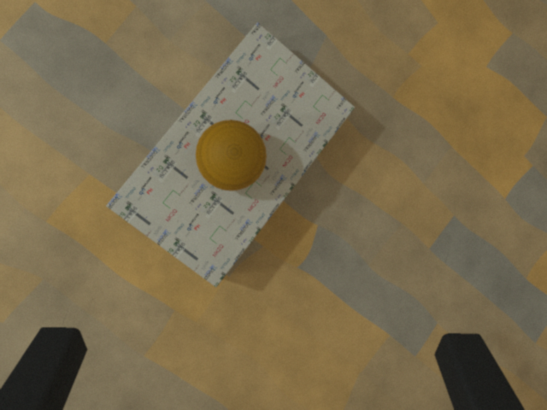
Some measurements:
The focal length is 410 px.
- how far the surface at (289, 241) from the ball at (231, 155)
- 6.0 inches
- Can you tell how far the box at (288, 135) is from the camera?
- 14.6 inches
- Please identify which of the surface at (158, 351) and the ball at (231, 155) is nearest the camera.
- the ball at (231, 155)
- What's the range from the camera to the surface at (430, 239)?
- 18.0 inches
- Please give distance of the surface at (430, 239) from the box at (288, 135).
- 8.2 inches
- So how far away from us is the surface at (438, 148) in this picture?
- 18.0 inches
